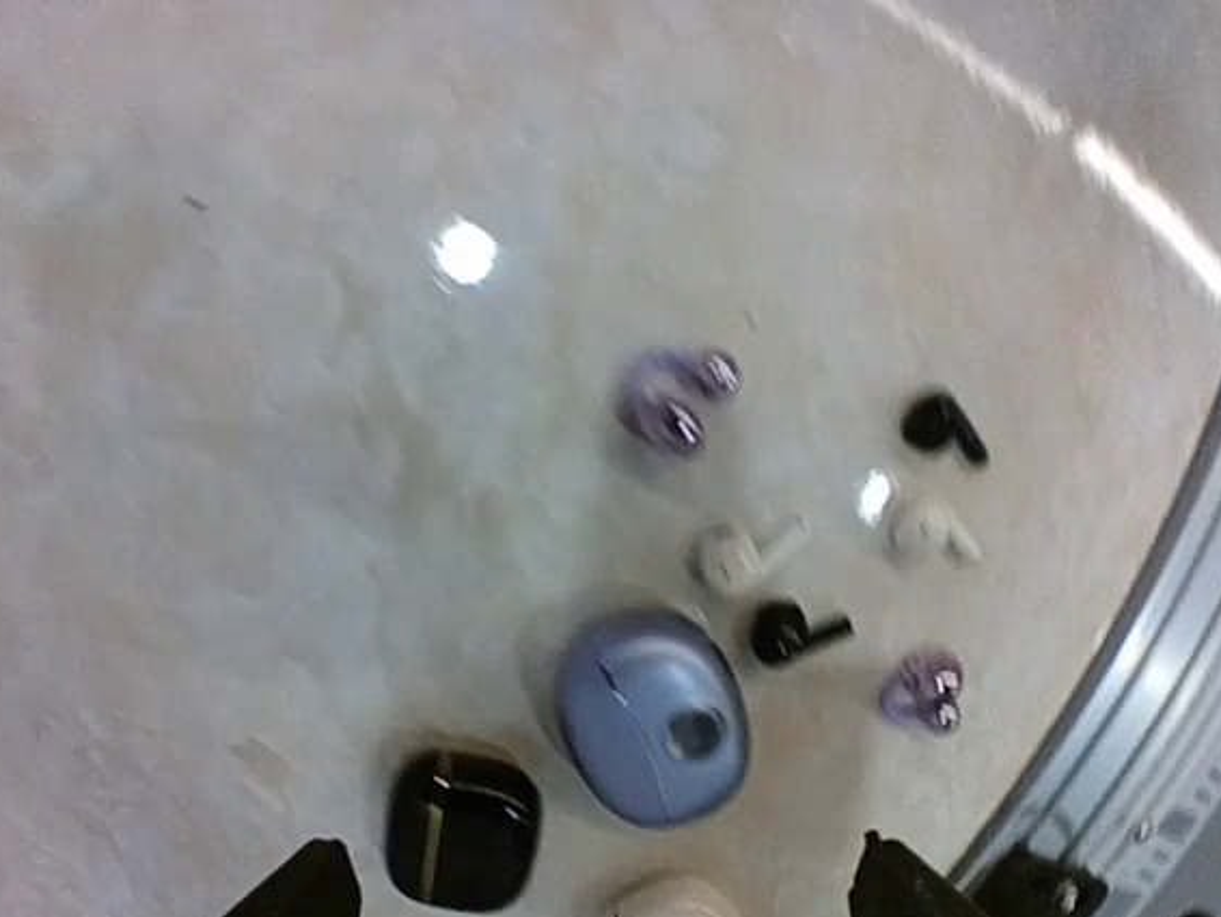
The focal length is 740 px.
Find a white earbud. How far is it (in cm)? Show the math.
Pixel: (732, 562)
Edges: (695, 563), (796, 552)
Size in pixels = sqrt((796 - 695)**2 + (563 - 552)**2) = 102 px
Physical size ~ 2.8 cm
Distance = focal length * physical size / size in pixels = 740 * 2.8 / 102 = 20.3 cm
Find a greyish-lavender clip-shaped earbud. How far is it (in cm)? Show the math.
Pixel: (652, 411)
Edges: (643, 442), (700, 350)
Size in pixels = sqrt((700 - 643)**2 + (442 - 350)**2) = 108 px
Physical size ~ 2.8 cm
Distance = focal length * physical size / size in pixels = 740 * 2.8 / 108 = 19.2 cm
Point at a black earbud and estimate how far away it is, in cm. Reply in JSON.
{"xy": [782, 635], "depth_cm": 19.4}
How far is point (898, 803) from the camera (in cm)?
22.0
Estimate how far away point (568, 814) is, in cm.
21.3
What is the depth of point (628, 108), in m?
0.172
